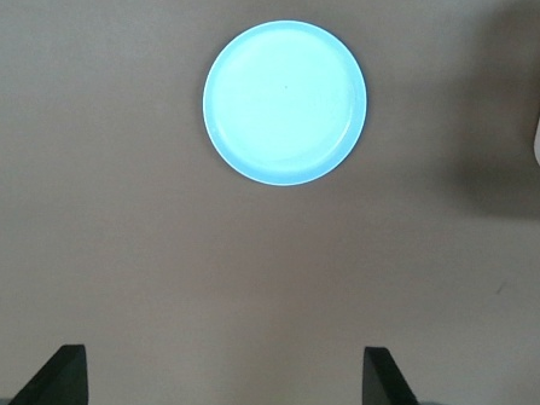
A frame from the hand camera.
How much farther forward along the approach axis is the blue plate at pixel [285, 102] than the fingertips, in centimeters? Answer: 39.3 centimeters.
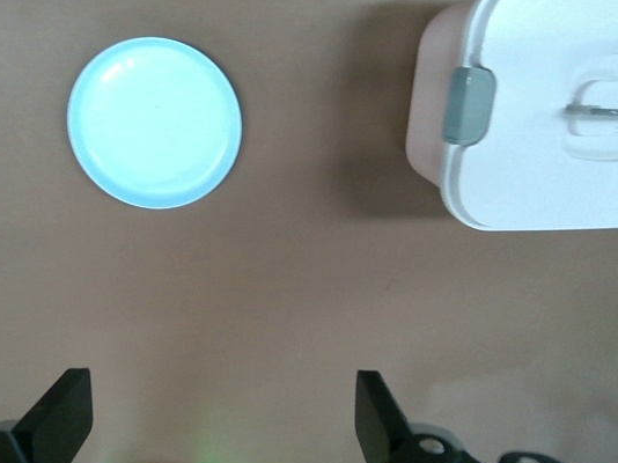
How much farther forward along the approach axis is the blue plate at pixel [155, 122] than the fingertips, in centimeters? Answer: 35.0 centimeters.
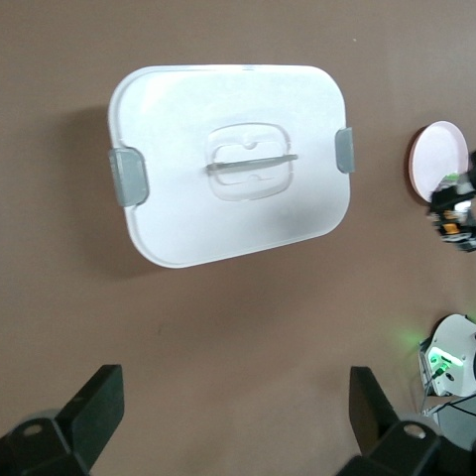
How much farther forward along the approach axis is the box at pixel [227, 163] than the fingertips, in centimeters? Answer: 32.4 centimeters.
